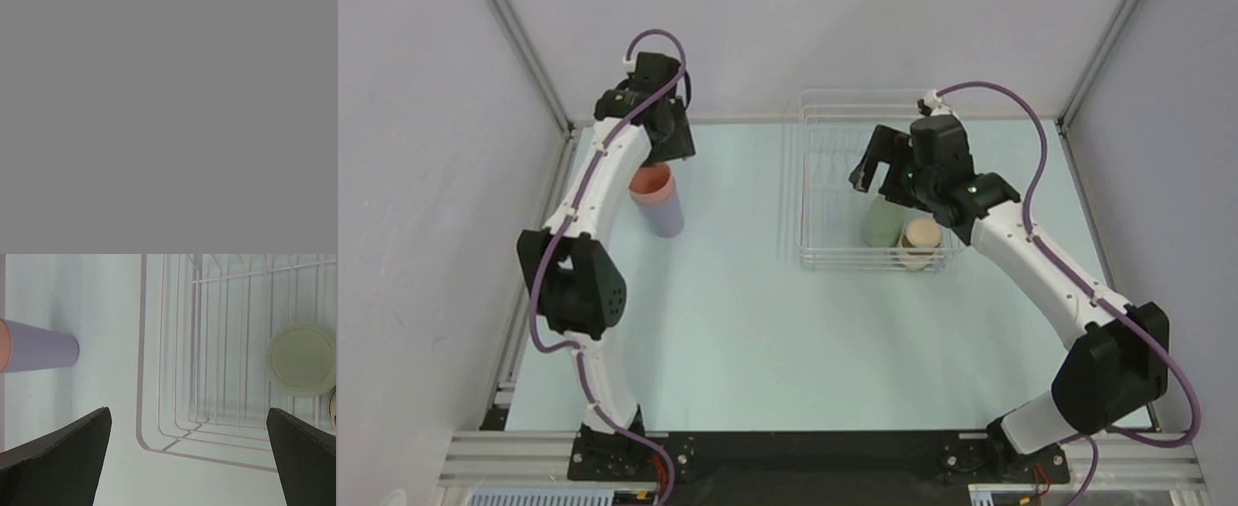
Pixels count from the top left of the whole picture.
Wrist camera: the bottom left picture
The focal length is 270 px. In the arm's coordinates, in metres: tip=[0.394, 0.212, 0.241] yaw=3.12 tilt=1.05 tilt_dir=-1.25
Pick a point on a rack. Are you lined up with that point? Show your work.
Rack: pixel (174, 353)
Where the gripper would land if it went straight down: (280, 406)
Error right in the picture ~ -0.148 m
Error up in the picture ~ 0.077 m
Picture right, in the arm's axes = (cos(yaw), sin(yaw)) = (cos(3.12), sin(3.12)) = (-1.000, 0.022)
Picture up, in the arm's axes = (-sin(yaw), cos(yaw)) = (-0.022, -1.000)
Move = error right * picture right + error up * picture up = -0.148 * (-1.000, 0.022) + 0.077 * (-0.022, -1.000) = (0.146, -0.080) m
Target = tip + move = (0.394, 0.212) + (0.146, -0.080) = (0.540, 0.132) m
Distance to move = sqrt(0.146**2 + (-0.080)**2) = 0.166 m
Lined up (within 0.02 m)? 0.166 >= 0.02, so no
